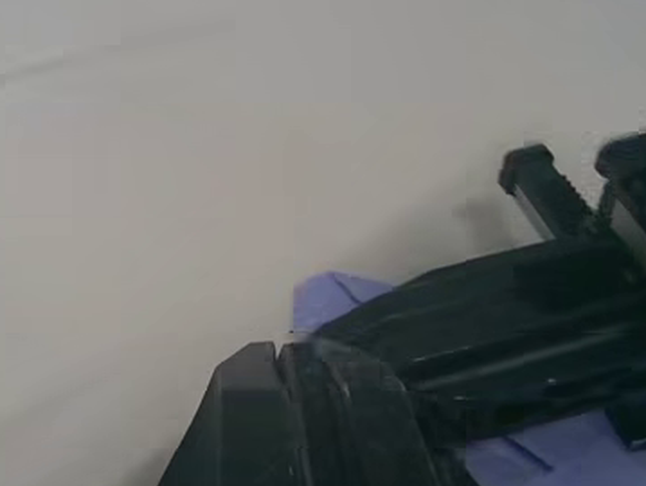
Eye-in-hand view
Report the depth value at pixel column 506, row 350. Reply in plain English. 11 centimetres, roughly.
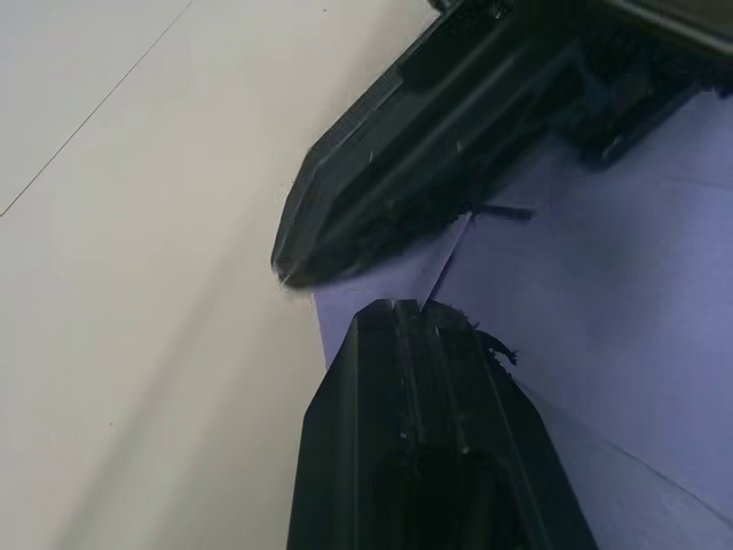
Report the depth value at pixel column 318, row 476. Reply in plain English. 6 centimetres, roughly.
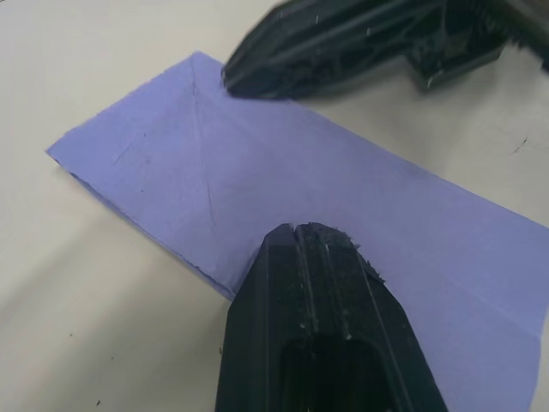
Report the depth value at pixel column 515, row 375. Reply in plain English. 8 centimetres, roughly.
